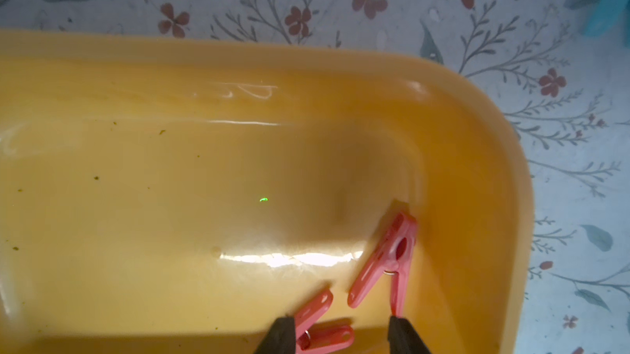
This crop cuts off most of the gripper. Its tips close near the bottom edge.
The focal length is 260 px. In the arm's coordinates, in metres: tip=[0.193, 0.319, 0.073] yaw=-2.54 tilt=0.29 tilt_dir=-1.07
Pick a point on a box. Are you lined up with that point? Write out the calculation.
Box: pixel (516, 200)
Spot straight below the gripper: (339, 264)
Error right in the picture ≈ 0.054 m
Error up in the picture ≈ 0.048 m
Picture right, in the arm's axes = (cos(yaw), sin(yaw)) = (cos(-2.54), sin(-2.54)) = (-0.824, -0.566)
Picture up, in the arm's axes = (-sin(yaw), cos(yaw)) = (0.566, -0.824)
Move = error right × picture right + error up × picture up = 0.054 × (-0.824, -0.566) + 0.048 × (0.566, -0.824) = (-0.017, -0.070) m
Target = tip + move = (0.193, 0.319) + (-0.017, -0.070) = (0.176, 0.249) m
Distance to move = √((-0.017)² + (-0.070)²) = 0.072 m
Lined up (within 0.02 m)? 0.072 ≥ 0.02, so no
